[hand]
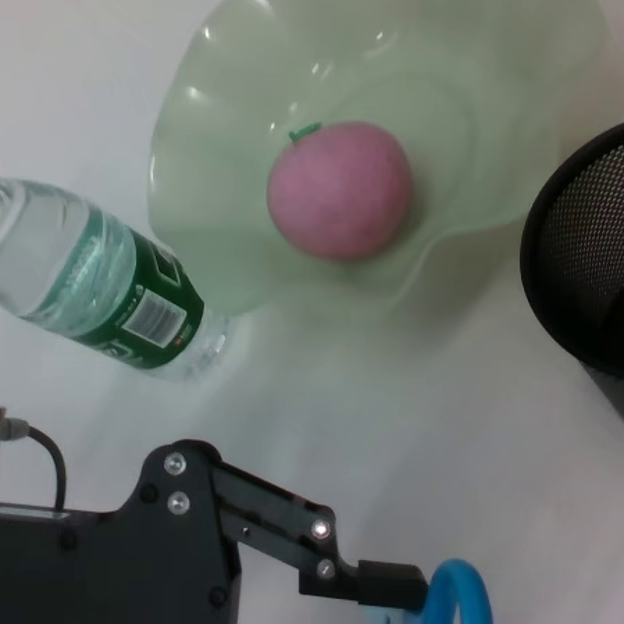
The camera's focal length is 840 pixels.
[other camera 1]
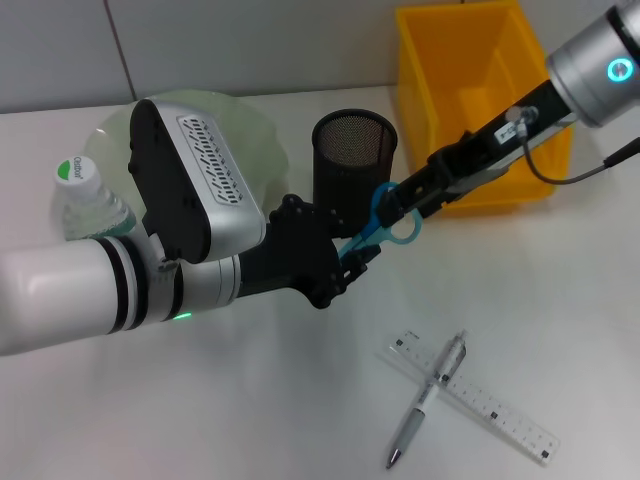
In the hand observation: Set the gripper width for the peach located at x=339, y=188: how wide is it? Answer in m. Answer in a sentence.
That'd be about 0.065 m.
